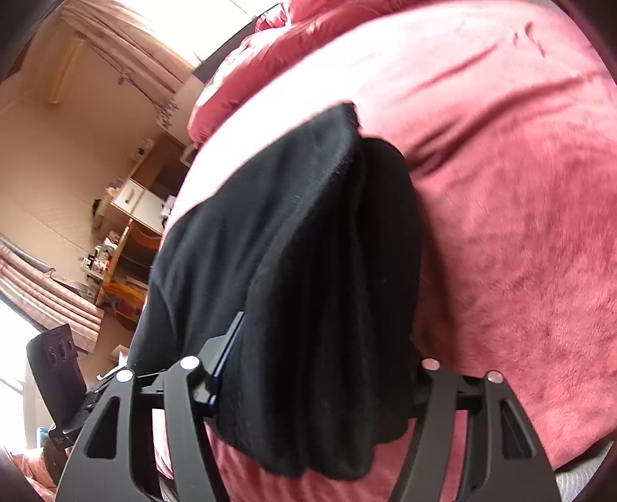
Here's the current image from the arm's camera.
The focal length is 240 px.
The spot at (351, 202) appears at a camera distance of 4 inches.
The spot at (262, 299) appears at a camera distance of 3 inches.
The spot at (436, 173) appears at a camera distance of 6 inches.
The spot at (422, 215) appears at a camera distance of 6 inches.
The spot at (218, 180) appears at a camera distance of 17 inches.
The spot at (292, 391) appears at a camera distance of 3 inches.
